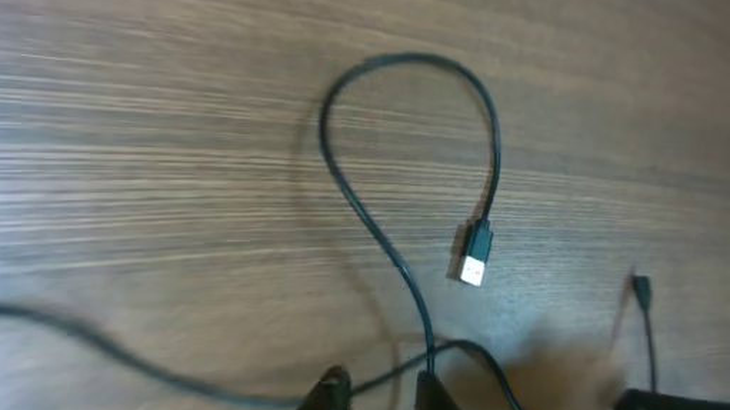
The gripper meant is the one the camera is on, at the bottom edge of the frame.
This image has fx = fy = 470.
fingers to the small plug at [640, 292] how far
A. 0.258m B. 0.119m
A. 0.258m
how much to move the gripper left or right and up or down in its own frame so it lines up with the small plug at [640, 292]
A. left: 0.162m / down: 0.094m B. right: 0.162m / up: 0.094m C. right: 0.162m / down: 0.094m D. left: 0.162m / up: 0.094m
C. right: 0.162m / down: 0.094m
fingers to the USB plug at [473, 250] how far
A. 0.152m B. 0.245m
A. 0.152m
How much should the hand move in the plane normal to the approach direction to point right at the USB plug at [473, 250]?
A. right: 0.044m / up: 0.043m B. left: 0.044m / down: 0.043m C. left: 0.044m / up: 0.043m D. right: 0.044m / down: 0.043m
D. right: 0.044m / down: 0.043m
